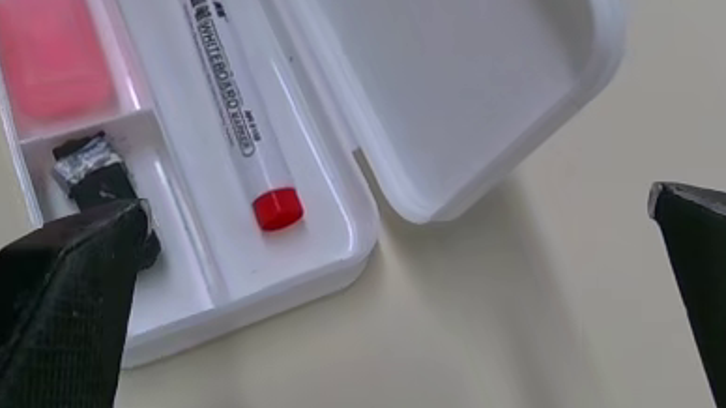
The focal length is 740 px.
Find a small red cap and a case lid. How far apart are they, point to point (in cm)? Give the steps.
Small red cap: pixel (277, 208), depth ~ 20.5 cm
Case lid: pixel (451, 6), depth ~ 17.9 cm
Difference in the image plane ~ 6.8 cm
Depth difference = 20.5 - 17.9 = 2.6 cm
Distance = sqrt(difference in the image plane**2 + depth difference**2) = sqrt(6.8**2 + 2.6**2) = 7.3 cm
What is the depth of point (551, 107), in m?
0.155
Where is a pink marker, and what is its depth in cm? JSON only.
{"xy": [257, 156], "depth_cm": 21.3}
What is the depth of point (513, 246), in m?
0.222
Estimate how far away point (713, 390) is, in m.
0.088
